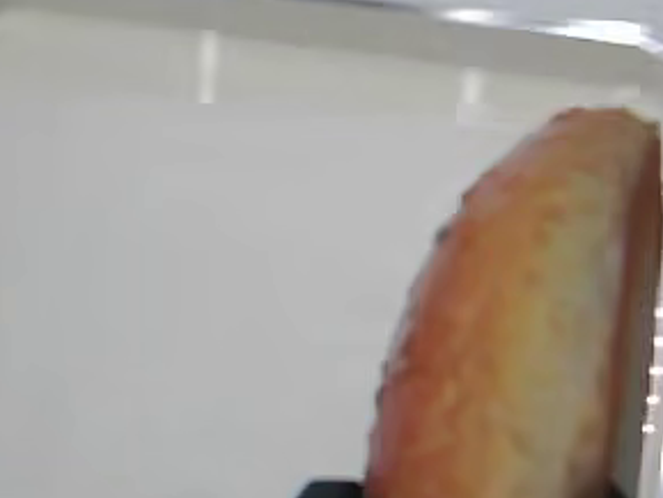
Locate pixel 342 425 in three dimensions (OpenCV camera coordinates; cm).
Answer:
(0.3, 4.9, 31.2)

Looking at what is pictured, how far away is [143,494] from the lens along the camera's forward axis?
340 millimetres

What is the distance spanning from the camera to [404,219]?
307 millimetres

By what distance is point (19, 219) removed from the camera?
36.5 cm

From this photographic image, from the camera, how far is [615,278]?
3.93 inches

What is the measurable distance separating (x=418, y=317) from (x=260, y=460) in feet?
0.735

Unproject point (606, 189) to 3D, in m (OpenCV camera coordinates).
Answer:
(0.026, -0.006, 0.105)

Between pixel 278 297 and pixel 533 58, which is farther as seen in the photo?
pixel 278 297

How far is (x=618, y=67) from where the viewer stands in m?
0.272

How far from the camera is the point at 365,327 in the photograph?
1.018 feet

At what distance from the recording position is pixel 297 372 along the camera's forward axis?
0.319m

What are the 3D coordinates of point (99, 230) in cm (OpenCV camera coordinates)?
(-6.9, -0.5, 35.1)

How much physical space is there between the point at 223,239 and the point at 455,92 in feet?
0.266

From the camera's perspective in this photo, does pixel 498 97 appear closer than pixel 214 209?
Yes

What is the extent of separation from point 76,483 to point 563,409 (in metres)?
0.282

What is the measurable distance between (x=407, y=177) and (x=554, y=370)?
215mm

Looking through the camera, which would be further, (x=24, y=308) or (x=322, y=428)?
(x=24, y=308)

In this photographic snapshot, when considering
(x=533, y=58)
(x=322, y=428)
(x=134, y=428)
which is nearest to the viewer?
(x=533, y=58)

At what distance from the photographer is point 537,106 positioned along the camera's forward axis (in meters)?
0.291

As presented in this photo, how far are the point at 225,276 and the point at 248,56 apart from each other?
63 mm

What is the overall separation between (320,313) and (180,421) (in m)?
0.056

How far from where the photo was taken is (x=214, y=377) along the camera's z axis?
0.331 metres

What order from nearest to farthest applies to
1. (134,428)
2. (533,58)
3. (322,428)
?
(533,58) → (322,428) → (134,428)
